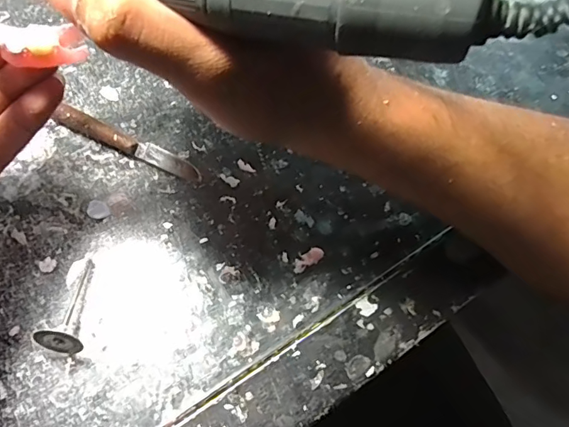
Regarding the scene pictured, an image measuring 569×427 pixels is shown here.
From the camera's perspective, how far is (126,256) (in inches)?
9.06

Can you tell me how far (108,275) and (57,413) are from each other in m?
0.063

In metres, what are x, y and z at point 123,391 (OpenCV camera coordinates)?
(-0.071, 0.078, 0.201)

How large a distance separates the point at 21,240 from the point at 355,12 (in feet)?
0.643

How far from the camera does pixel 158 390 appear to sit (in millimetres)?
204

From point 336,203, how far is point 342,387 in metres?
0.096

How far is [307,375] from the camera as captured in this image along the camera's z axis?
21.7 centimetres

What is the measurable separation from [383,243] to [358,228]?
0.015 m

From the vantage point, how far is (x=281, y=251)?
0.241 meters

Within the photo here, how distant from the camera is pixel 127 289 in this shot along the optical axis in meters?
0.222

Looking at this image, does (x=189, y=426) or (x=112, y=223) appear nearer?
(x=189, y=426)

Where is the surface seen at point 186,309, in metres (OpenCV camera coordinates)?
(-0.048, 0.047, 0.222)

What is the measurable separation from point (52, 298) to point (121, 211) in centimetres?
5.5

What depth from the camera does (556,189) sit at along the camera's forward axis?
20.6cm

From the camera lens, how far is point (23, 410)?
0.626 ft

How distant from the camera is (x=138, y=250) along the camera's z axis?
0.764 feet

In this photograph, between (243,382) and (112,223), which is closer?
(243,382)

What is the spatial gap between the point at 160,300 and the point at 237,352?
0.146 feet

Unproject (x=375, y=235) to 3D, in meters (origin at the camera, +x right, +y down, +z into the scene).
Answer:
(0.049, 0.012, 0.256)

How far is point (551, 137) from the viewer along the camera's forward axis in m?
0.208
